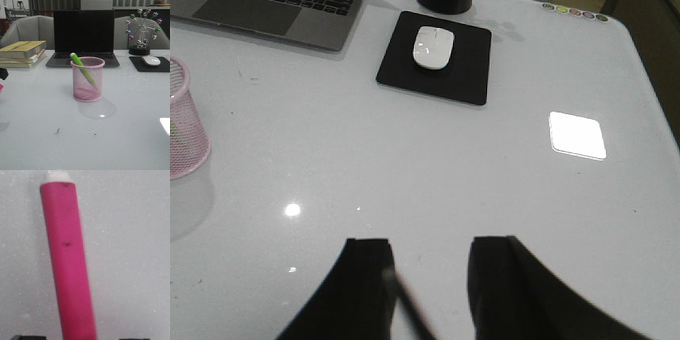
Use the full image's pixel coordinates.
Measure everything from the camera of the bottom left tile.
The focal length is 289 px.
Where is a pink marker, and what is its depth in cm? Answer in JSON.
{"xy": [71, 281], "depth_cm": 12.9}
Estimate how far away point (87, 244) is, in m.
0.136
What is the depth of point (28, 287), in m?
0.136
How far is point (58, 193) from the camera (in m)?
0.128
